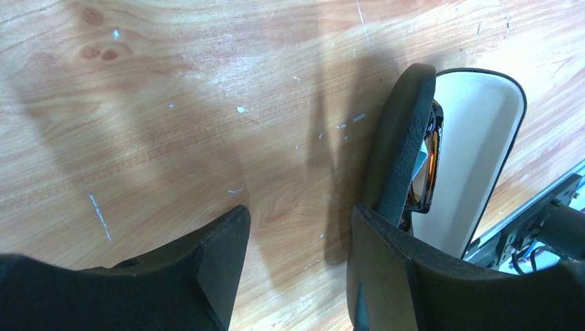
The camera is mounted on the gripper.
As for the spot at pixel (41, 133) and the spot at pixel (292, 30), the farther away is the spot at pixel (292, 30).
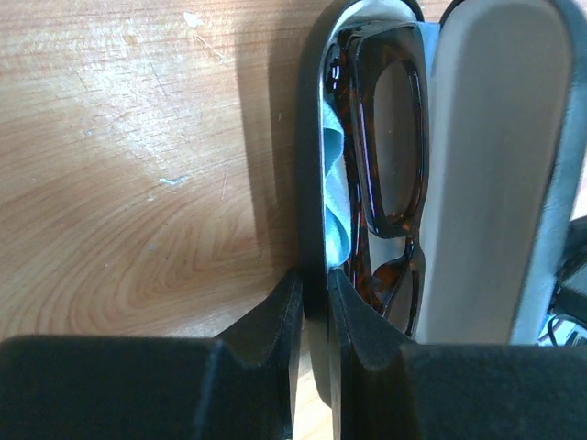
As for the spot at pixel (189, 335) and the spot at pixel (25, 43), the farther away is the spot at pixel (189, 335).
